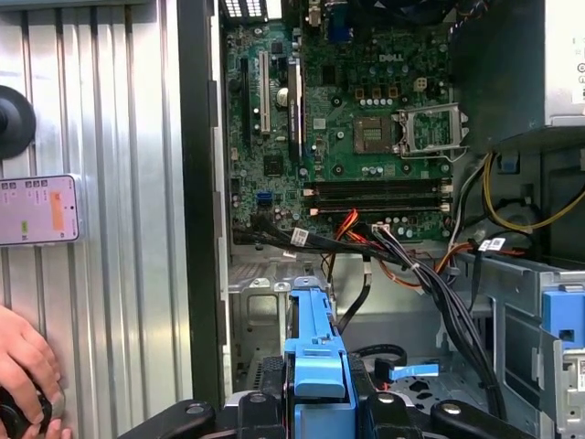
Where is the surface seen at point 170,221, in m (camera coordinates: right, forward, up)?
(-0.139, 0.419, 0.002)

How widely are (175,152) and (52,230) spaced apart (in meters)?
0.167

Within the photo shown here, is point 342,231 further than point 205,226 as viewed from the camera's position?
Yes

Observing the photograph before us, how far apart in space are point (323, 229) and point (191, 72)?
0.716 ft

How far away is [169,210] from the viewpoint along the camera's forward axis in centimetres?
41.9

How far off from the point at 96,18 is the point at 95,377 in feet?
1.372

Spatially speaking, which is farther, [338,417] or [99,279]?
[99,279]

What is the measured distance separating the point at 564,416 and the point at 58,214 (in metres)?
0.508

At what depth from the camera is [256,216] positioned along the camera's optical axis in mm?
364

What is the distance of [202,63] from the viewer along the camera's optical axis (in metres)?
0.240

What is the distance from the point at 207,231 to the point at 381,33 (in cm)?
30.2

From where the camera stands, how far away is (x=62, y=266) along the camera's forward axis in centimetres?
42.3

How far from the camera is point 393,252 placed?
347 mm

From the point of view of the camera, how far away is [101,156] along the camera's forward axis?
41.7cm

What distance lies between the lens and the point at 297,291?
24.3 centimetres

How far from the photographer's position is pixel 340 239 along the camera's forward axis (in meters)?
0.344

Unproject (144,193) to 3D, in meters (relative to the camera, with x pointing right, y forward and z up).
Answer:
(-0.169, 0.418, 0.035)

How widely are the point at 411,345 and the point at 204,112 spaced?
0.348 metres

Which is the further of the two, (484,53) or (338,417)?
(484,53)

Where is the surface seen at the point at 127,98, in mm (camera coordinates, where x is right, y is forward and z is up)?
(-188, 414, 144)

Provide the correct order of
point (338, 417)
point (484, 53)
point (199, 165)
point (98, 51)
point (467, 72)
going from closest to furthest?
point (338, 417), point (199, 165), point (484, 53), point (467, 72), point (98, 51)

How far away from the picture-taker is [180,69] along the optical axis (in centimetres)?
24.0

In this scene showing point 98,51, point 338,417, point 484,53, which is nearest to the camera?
point 338,417
